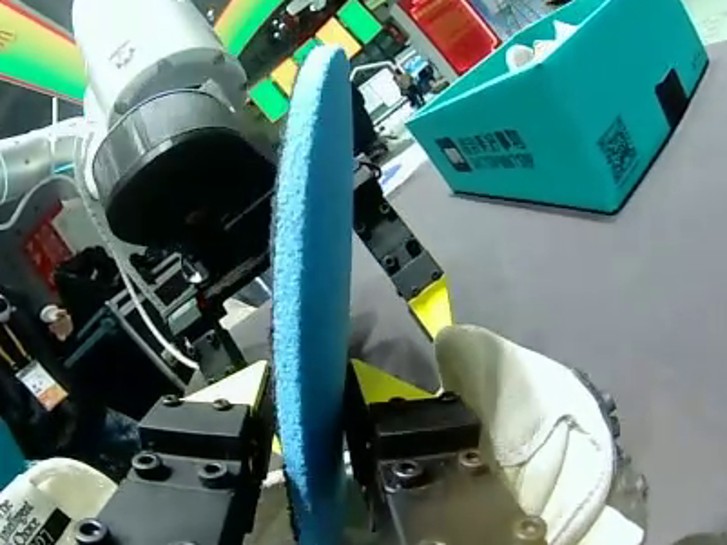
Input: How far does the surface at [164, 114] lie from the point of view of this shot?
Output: Roughly 118mm
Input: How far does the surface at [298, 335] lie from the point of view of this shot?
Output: Roughly 72mm
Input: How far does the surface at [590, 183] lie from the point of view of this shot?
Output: Roughly 277mm
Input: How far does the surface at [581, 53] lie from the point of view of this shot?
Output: Roughly 231mm
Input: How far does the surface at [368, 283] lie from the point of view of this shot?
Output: Roughly 560mm
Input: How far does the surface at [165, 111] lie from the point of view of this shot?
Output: Roughly 119mm
